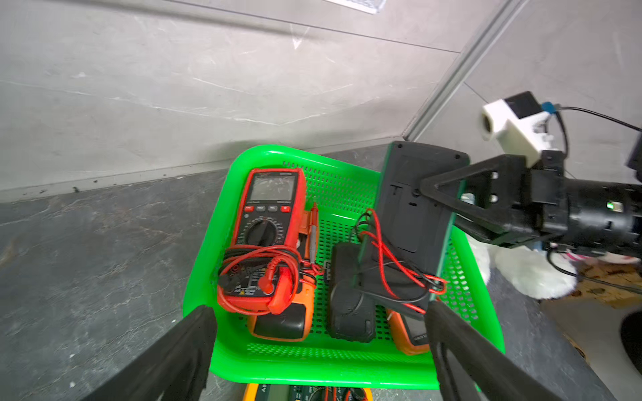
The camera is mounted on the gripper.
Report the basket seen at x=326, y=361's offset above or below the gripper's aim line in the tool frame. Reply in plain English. The up/down offset of the basket seen at x=326, y=361 from the tool axis, in the gripper's frame, is 149 mm down.
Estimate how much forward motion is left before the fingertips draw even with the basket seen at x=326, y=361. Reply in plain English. For the fingertips to be even with the basket seen at x=326, y=361, the arm must advance 63 mm.
